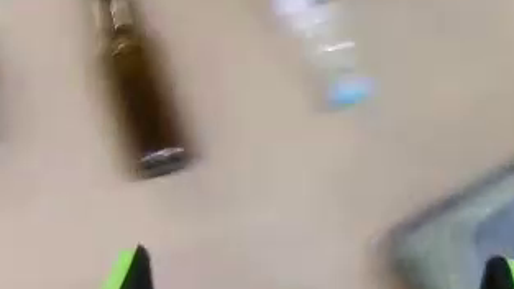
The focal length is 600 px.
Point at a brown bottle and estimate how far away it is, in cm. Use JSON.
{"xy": [153, 133], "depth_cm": 47.0}
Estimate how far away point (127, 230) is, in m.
0.49
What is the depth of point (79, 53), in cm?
51.9
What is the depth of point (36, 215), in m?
0.47
